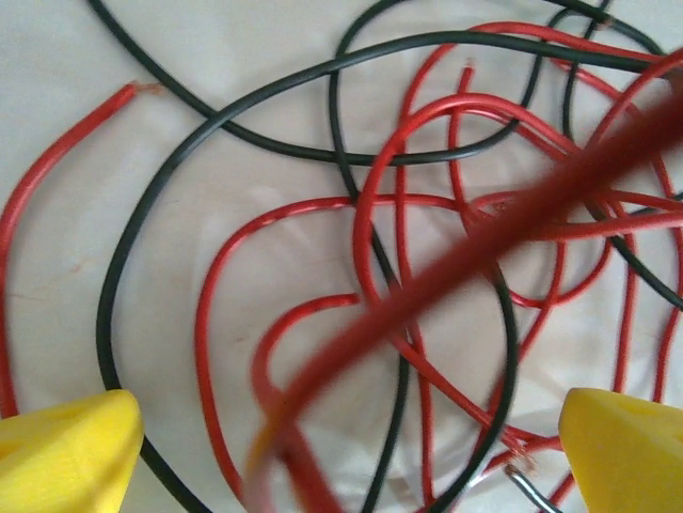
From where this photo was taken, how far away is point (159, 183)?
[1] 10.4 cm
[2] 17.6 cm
1

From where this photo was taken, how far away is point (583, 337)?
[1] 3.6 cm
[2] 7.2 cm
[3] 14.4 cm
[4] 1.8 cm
3

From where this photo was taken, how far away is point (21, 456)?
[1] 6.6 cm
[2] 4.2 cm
1

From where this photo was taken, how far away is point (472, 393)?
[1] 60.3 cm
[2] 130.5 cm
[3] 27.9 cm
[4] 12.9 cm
4

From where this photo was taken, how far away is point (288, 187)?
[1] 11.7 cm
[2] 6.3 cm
1

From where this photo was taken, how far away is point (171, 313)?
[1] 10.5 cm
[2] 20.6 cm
1

